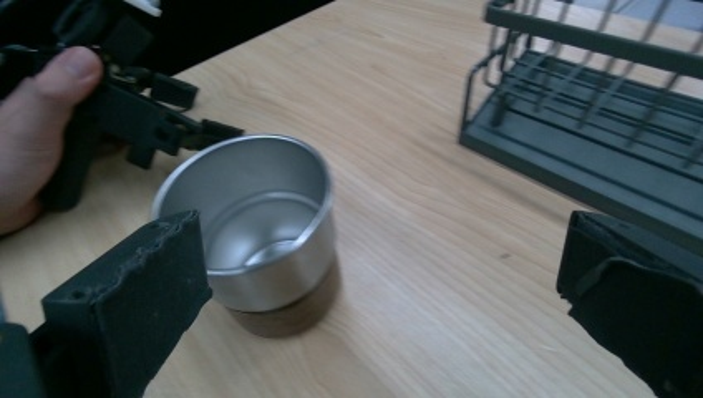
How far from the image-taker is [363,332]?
194 mm

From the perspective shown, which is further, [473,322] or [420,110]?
[420,110]

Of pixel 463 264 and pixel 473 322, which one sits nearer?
pixel 473 322

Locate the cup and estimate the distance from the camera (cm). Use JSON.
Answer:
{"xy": [249, 224], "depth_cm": 20.8}

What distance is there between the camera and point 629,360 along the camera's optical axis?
0.068 metres

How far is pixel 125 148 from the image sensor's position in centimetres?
32.1

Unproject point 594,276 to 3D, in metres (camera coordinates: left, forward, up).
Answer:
(-0.050, 0.073, -0.016)

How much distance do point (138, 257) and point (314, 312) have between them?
0.145 m

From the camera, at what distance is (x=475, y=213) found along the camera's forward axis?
0.783ft

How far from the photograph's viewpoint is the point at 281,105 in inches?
13.46

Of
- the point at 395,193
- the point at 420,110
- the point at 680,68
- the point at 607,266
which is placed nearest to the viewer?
the point at 607,266

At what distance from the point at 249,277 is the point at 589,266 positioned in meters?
0.106

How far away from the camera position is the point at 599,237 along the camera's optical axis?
0.241 feet

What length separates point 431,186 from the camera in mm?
257

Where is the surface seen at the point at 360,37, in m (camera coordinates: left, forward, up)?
(-0.011, 0.418, 0.187)

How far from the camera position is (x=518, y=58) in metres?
0.281

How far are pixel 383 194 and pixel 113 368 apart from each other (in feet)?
0.692

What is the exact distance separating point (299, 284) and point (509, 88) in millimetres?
215
